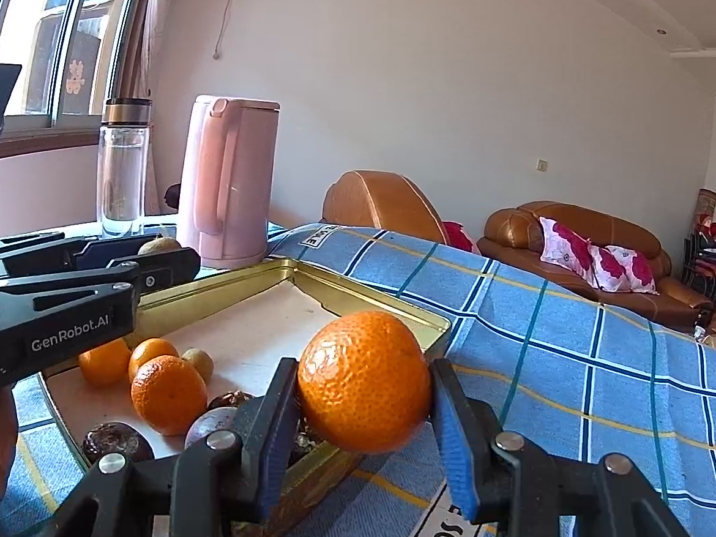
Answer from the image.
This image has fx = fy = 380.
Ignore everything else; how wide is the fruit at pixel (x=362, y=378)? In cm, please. 3.7
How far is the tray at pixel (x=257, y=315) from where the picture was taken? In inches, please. 13.8
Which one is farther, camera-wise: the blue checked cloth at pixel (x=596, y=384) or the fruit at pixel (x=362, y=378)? blue checked cloth
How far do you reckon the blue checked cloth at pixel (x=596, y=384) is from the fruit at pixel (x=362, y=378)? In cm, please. 32.5
